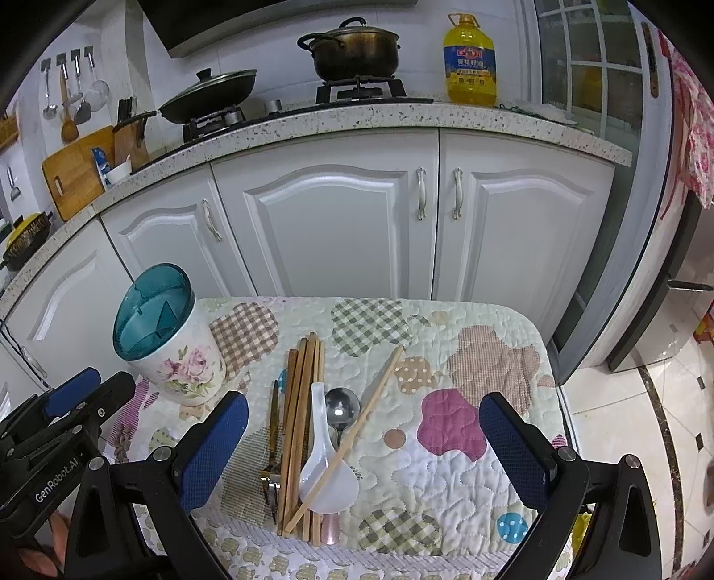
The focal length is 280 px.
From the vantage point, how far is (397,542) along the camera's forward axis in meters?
0.173

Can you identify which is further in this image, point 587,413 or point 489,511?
point 587,413

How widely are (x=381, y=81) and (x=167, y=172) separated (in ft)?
1.810

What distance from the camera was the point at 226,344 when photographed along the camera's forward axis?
35.4cm

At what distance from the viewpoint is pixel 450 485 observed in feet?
0.671

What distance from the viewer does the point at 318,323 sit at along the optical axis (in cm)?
36.4

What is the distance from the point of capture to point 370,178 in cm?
45.6

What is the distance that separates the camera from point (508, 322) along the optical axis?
0.330 metres

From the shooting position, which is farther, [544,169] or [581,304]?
[581,304]

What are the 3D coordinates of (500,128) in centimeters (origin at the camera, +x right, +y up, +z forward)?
(23.7, 31.7, 33.7)

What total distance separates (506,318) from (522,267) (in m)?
0.325

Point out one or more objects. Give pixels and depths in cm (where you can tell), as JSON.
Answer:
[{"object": "metal spoon", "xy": [342, 406], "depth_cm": 25.7}, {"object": "tiled floor", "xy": [625, 402]}, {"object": "gold fork", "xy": [272, 428], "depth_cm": 26.1}, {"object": "oil bottle", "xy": [469, 58]}, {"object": "holder", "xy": [188, 370], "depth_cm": 24.8}, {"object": "white soup spoon", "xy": [341, 488], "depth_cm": 20.7}]

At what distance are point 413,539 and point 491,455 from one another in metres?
0.107

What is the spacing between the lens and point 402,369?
301 millimetres

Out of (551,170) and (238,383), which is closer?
(238,383)

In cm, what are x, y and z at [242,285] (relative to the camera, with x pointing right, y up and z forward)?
(-29.8, 7.9, 65.4)

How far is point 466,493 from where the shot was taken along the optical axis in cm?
19.6
